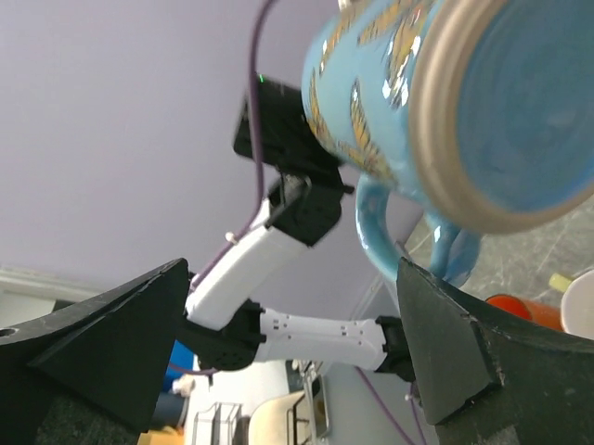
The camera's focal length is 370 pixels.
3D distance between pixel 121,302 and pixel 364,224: 124 millimetres
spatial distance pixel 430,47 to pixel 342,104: 53 millimetres
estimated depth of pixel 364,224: 189 millimetres
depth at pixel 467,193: 100 millimetres
